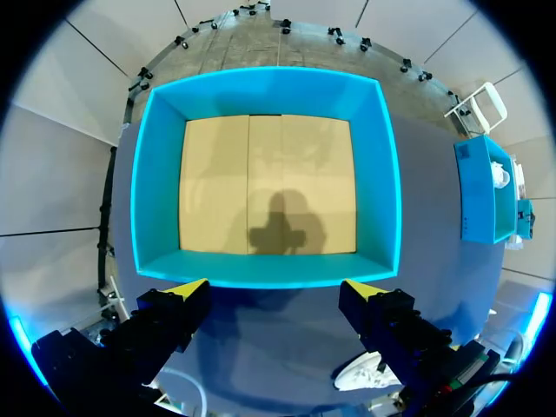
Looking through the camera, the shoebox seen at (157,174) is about 261 mm away.
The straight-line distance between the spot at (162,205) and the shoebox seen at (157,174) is 56 mm.
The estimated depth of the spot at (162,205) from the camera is 280 mm.
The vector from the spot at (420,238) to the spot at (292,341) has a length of 390 mm.
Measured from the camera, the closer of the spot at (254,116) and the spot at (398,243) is the spot at (398,243).
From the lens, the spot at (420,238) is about 345 mm away.
